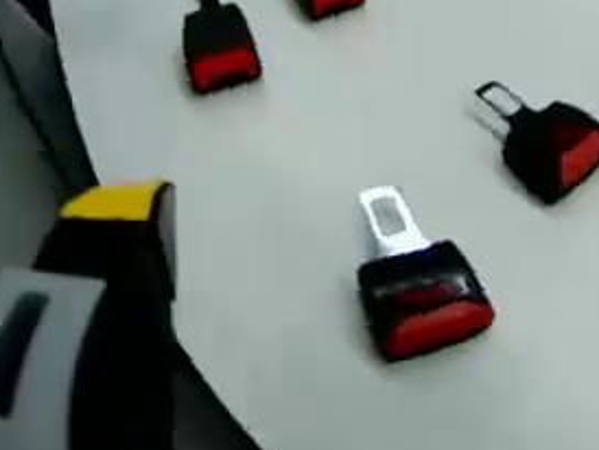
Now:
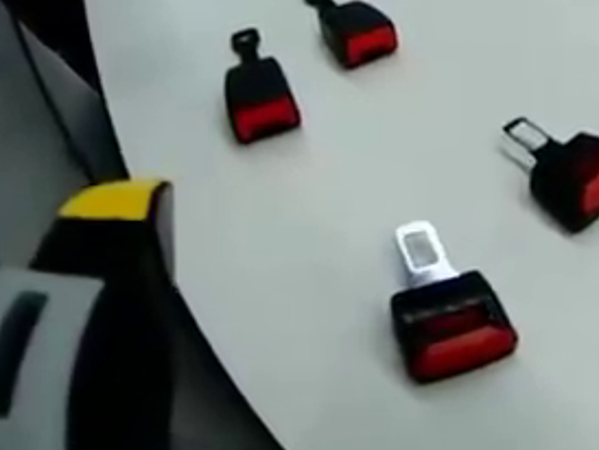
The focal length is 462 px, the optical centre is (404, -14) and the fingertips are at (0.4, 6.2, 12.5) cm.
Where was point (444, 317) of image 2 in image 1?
[417, 291]
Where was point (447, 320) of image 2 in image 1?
[420, 293]
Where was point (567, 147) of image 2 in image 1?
[542, 115]
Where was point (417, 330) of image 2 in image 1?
[387, 305]
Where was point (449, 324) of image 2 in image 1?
[422, 298]
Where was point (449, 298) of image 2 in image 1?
[421, 270]
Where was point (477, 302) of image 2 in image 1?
[452, 276]
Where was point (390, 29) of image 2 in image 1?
out of view
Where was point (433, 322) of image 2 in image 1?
[405, 296]
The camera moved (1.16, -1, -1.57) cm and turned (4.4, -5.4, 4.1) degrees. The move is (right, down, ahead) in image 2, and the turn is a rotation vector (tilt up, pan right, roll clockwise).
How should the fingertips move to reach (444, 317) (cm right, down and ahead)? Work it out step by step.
Same point in image 1: (417, 291)
Lens distortion: large, but it mostly cancels out here
Without the rotation = (417, 291) rotated by (-4.4, 5.4, -4.1) degrees = (487, 345)
Parallax in x = 487 - 444 = 43 px
Pixels from centre = 487 - 404 = 83 px
Depth = (focal length * move right - pixels from centre * move ahead) / parallax = (462 * 1.16 - 83 * (-1.57)) / 43 = (535.92 - (-130.31)) / 43 = 666.23 / 43 = 15.5 cm
Right of the camera: about 1.7 cm
Down from the camera: about 13.8 cm
Offset = (right, down, depth) - fingertips = (1.7, 13.8, 15.5) - (0.4, 6.2, 12.5) = (1.3, 7.6, 3.0) cm
Would closing now pinch that exact spot? no
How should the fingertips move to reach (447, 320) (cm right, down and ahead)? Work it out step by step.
Same point in image 1: (420, 293)
Lens distortion: large, but it mostly cancels out here
Without the rotation = (420, 293) rotated by (-4.4, 5.4, -4.1) degrees = (491, 347)
Parallax in x = 491 - 447 = 44 px
Pixels from centre = 491 - 404 = 87 px
Depth = (focal length * move right - pixels from centre * move ahead) / parallax = (462 * 1.16 - 87 * (-1.57)) / 44 = (535.92 - (-136.59)) / 44 = 672.51 / 44 = 15.3 cm
Right of the camera: about 1.7 cm
Down from the camera: about 13.7 cm
Offset = (right, down, depth) - fingertips = (1.7, 13.7, 15.3) - (0.4, 6.2, 12.5) = (1.3, 7.5, 2.8) cm
Would closing now pinch that exact spot? no
